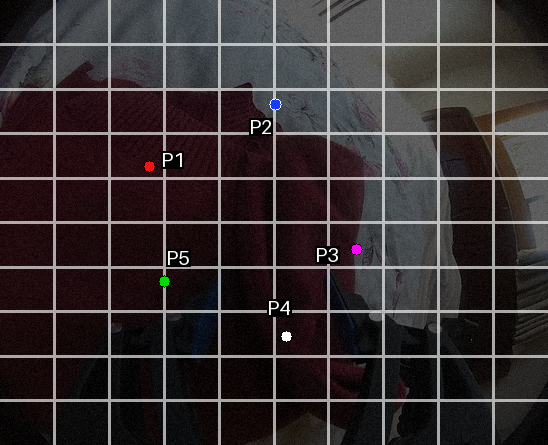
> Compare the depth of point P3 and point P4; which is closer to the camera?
Point P4
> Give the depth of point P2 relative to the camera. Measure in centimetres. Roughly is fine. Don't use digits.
Twenty-six centimetres
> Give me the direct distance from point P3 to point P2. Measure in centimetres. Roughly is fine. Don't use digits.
Twenty-four centimetres
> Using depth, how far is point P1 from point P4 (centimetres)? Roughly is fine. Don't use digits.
Fourteen centimetres
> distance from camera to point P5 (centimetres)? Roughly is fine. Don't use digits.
Eleven centimetres
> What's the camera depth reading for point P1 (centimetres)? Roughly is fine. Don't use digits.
Twelve centimetres
